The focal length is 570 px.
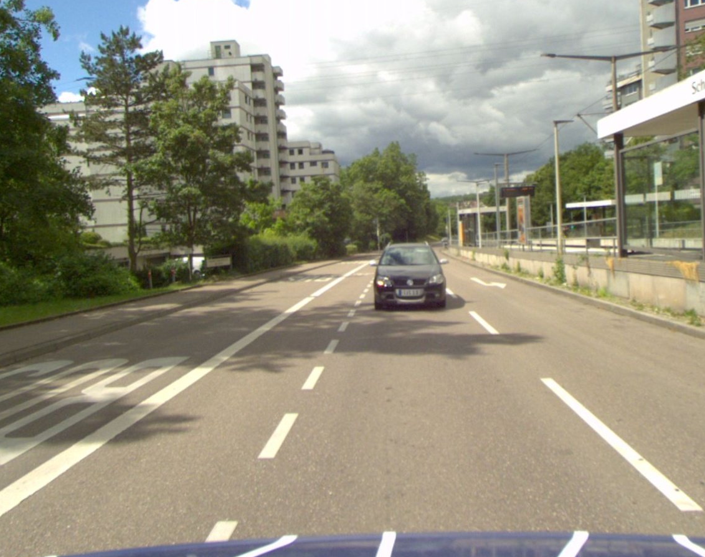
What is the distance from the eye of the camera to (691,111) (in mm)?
8484

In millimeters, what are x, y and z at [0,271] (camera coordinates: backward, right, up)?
(-19270, -11329, 297)

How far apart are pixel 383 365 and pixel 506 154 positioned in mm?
50275

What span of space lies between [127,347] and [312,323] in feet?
11.7

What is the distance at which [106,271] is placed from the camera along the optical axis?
20639mm

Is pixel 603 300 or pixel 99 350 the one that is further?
pixel 603 300

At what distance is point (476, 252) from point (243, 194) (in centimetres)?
1639

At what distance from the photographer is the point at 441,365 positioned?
298 inches

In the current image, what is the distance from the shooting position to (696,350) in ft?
25.4

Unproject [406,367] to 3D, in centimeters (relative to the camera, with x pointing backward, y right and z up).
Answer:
(-753, 74, -116)

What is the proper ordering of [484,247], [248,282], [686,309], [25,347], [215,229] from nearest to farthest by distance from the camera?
[686,309] → [25,347] → [248,282] → [215,229] → [484,247]

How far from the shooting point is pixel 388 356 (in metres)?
8.24

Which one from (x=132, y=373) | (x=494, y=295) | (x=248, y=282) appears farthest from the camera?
(x=248, y=282)

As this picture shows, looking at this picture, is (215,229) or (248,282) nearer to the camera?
(248,282)

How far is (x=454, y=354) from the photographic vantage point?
8.22 metres

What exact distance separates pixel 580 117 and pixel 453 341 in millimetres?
19918

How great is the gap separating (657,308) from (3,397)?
10.4 m

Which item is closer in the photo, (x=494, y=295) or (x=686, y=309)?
(x=686, y=309)

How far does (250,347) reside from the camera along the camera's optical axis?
963 cm

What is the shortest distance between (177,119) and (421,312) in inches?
719

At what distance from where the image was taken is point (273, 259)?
113 ft

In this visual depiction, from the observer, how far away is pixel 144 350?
390 inches

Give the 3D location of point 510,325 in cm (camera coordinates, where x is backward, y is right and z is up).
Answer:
(-1063, 303, -88)
